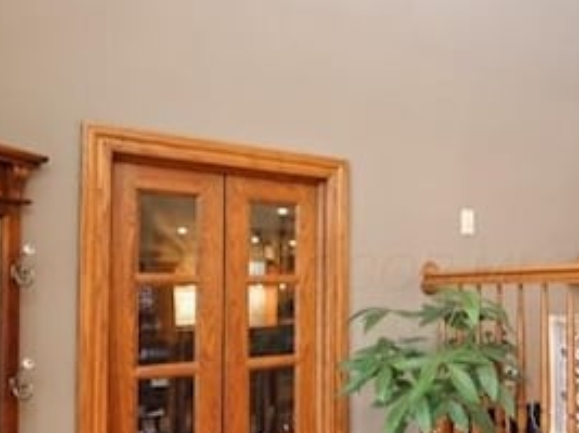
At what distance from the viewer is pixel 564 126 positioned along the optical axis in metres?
3.27

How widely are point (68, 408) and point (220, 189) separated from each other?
953 millimetres

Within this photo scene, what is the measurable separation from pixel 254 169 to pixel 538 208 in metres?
1.61

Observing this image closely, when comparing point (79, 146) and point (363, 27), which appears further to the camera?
point (363, 27)

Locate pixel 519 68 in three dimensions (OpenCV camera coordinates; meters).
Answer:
(1.28, -0.83, 3.17)

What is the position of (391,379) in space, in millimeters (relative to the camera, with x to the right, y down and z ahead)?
(377, 598, 2099)

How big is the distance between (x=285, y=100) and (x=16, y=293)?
1211 millimetres

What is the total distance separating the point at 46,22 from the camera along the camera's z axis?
7.51 ft

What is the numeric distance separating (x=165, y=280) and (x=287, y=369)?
62 cm

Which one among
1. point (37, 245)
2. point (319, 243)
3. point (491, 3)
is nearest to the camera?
point (37, 245)

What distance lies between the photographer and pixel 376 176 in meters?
2.73

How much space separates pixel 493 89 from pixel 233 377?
1953mm

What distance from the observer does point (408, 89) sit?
9.37ft

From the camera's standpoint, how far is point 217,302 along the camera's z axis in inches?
98.5

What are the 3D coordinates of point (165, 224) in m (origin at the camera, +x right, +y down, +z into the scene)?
(-0.44, 0.04, 2.47)

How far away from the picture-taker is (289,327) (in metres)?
2.61

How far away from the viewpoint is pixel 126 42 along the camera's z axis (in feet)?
7.84

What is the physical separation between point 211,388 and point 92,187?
34.2 inches

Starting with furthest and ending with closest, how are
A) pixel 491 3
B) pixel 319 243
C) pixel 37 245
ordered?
pixel 491 3 > pixel 319 243 > pixel 37 245

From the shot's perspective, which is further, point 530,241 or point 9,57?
point 530,241

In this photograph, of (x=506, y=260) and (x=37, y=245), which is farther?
(x=506, y=260)

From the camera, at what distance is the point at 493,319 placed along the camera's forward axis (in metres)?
2.27

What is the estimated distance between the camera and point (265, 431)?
252cm
